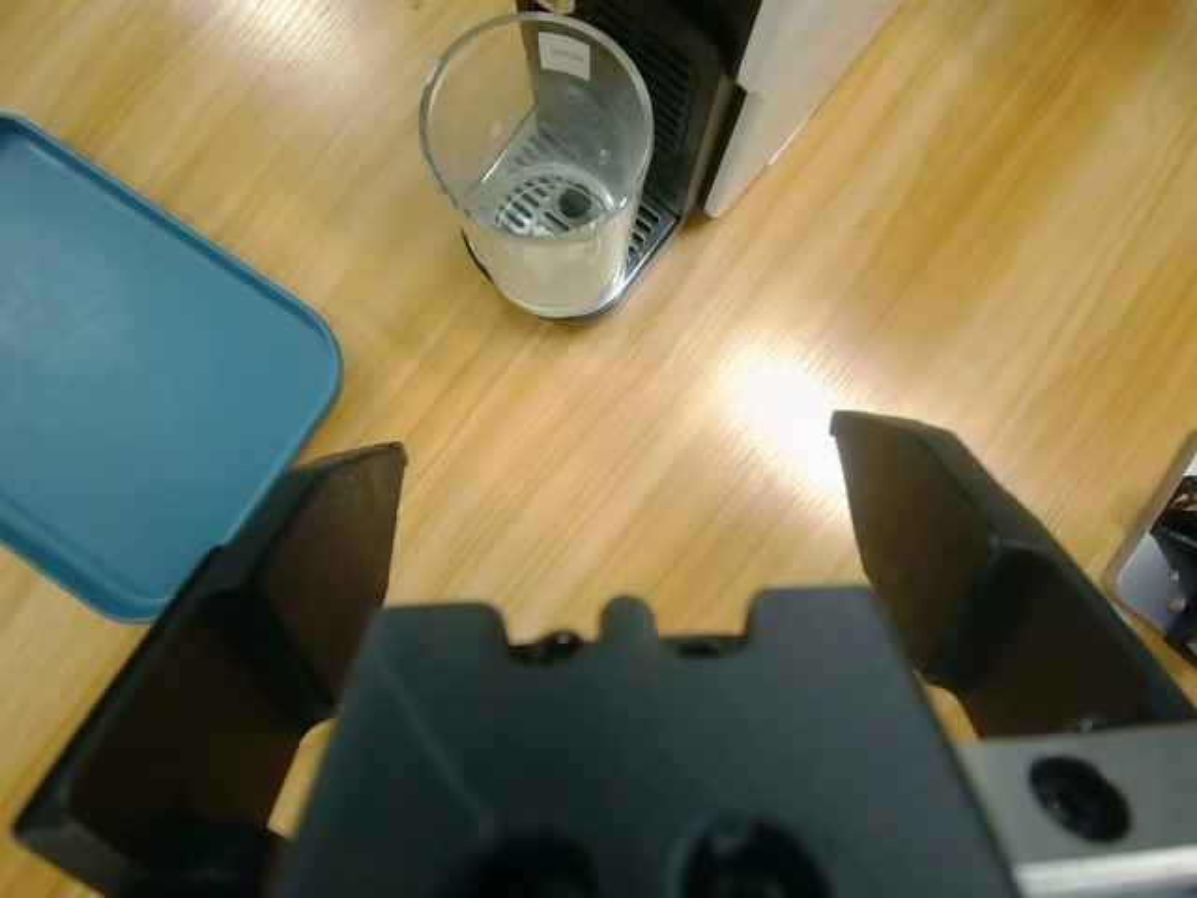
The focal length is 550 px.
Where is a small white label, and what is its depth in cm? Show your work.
Location: (567, 60)
Opposite edges: (539, 47), (590, 62)
Apparent size = √((590 − 539)² + (62 − 47)²) = 53 px
Physical size ≈ 1.7 cm
Distance = focal length × physical size ÷ apparent size = 550 × 1.7 ÷ 53 = 17.6 cm
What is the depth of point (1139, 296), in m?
0.293
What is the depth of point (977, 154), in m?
0.291
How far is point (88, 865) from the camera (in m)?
0.051
